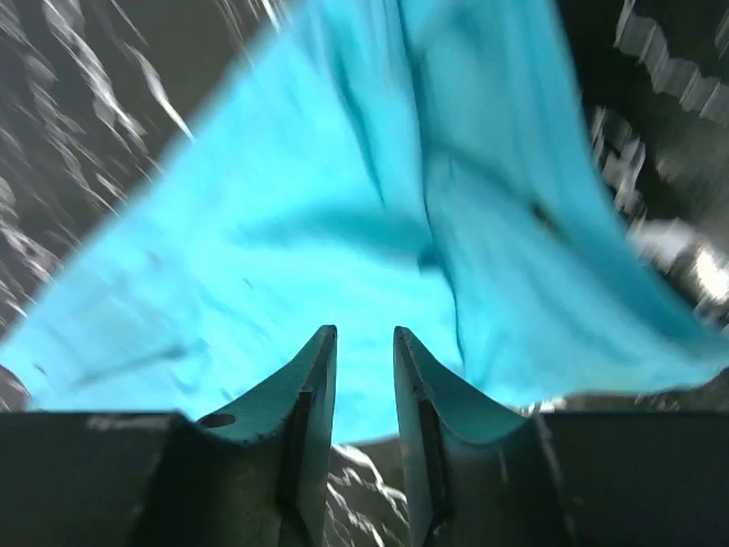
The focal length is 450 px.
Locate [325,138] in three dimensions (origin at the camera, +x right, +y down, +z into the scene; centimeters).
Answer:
(-1.9, -6.2, 19.7)

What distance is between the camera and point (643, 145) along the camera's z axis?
154 millimetres

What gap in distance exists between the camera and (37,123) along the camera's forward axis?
12.41 inches

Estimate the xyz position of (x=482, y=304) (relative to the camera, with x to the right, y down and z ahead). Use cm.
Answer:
(4.9, 1.2, 19.5)

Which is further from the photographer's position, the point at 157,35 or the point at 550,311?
the point at 157,35

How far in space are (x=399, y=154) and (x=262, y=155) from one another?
0.077 meters

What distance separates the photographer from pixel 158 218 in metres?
0.274

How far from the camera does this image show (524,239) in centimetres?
17.3

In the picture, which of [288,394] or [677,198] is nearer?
[288,394]

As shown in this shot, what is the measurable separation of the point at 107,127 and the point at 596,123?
280 mm

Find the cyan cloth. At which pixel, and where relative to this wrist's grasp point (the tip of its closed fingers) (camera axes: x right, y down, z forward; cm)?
(343, 205), offset (-1.0, -5.2, 5.2)

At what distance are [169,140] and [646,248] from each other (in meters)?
0.251

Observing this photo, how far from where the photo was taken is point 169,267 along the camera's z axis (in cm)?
29.0

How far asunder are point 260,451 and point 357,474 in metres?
0.285

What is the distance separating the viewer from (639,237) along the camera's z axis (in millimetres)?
166

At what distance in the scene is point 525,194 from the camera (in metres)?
0.173

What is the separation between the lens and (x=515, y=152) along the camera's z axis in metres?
0.170

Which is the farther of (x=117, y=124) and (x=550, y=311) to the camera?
(x=117, y=124)
